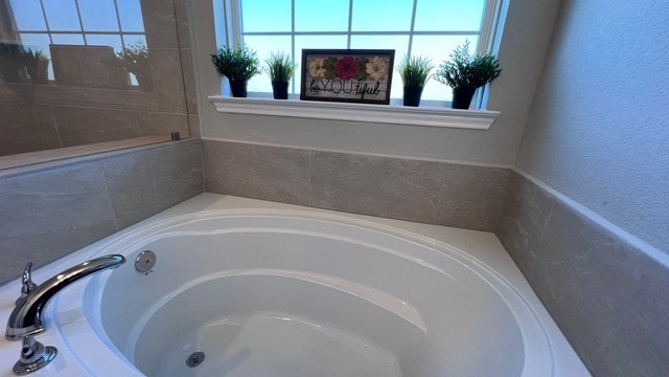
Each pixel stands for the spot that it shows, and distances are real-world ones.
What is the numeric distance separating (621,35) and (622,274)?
538mm

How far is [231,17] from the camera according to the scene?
51.6 inches

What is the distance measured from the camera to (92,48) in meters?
1.39

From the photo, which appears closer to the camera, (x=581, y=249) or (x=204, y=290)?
(x=581, y=249)

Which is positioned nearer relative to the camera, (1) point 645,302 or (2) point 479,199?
(1) point 645,302

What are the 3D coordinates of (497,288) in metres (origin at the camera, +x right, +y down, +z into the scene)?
(0.52, 0.32, 0.85)

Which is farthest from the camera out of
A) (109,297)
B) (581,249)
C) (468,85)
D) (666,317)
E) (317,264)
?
(317,264)

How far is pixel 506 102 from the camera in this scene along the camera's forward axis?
103 cm

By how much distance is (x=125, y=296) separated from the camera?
907 millimetres

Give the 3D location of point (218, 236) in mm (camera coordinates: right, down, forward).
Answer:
(-529, 218, 1219)

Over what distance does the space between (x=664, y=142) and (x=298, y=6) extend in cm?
135

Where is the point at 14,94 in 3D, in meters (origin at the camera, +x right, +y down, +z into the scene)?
(-1.78, -0.52, 1.48)

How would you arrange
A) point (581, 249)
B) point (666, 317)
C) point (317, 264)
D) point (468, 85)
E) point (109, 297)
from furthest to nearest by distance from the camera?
1. point (317, 264)
2. point (468, 85)
3. point (109, 297)
4. point (581, 249)
5. point (666, 317)

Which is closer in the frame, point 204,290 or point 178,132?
point 204,290

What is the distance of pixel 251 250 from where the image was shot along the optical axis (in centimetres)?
125

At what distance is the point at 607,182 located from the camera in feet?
1.96

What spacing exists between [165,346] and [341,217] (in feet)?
2.85

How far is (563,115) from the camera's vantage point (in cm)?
79

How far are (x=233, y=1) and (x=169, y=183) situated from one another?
0.93m

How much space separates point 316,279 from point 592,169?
3.33 feet

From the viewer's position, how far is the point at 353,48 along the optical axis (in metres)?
1.23

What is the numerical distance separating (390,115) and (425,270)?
2.13 ft

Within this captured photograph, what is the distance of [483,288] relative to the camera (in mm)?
893
